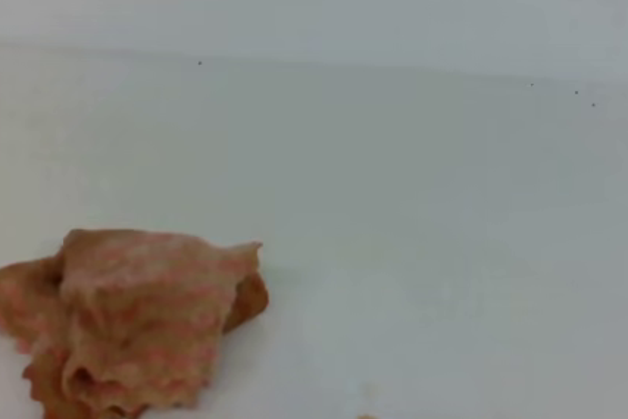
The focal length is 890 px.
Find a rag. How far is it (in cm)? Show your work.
Position in the image: (124, 325)
Edges: (24, 372), (256, 256)
Apparent size = sqrt((256 - 24)^2 + (372 - 256)^2) = 259 px
Real size: about 8.9 cm
Depth = focal length * real size / apparent size = 890 * 8.9 / 259 = 30.6 cm
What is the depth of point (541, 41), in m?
0.467
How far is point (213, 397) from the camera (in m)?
0.304
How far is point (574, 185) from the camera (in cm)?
40.7
